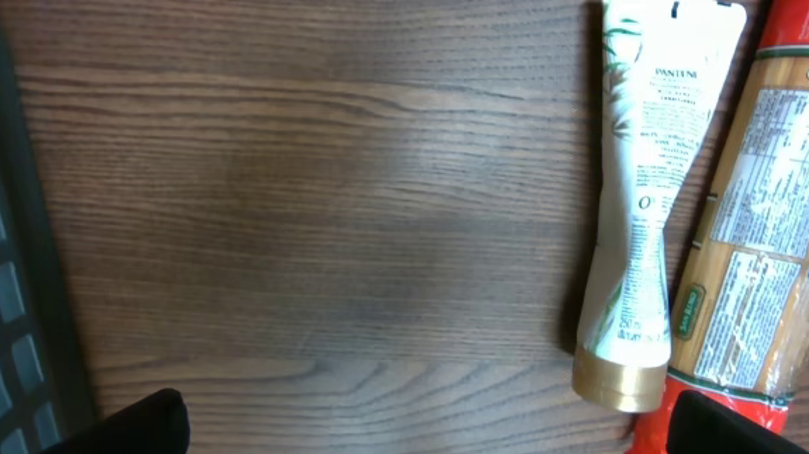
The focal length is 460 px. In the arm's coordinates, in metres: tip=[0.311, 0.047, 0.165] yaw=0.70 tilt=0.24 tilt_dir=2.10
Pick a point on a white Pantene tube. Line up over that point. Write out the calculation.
White Pantene tube: pixel (670, 40)
Going straight down, the gripper lands at: (407, 248)
Gap right in the image: about 0.128 m
Gap up in the image: about 0.110 m
Image right, in the arm's axes = (cos(yaw), sin(yaw)) = (cos(0.70), sin(0.70)) = (0.765, 0.644)
Image up, in the arm's axes = (-sin(yaw), cos(yaw)) = (-0.644, 0.765)
Move = gap right * image right + gap up * image up = 0.128 * (0.765, 0.644) + 0.110 * (-0.644, 0.765) = (0.027, 0.167) m
Goal = tip + move = (0.311, 0.047) + (0.027, 0.167) = (0.338, 0.214) m
Distance to move = sqrt(0.027^2 + 0.167^2) = 0.169 m
Lined up before moving (within 0.02 m)? 0.169 >= 0.02, so no
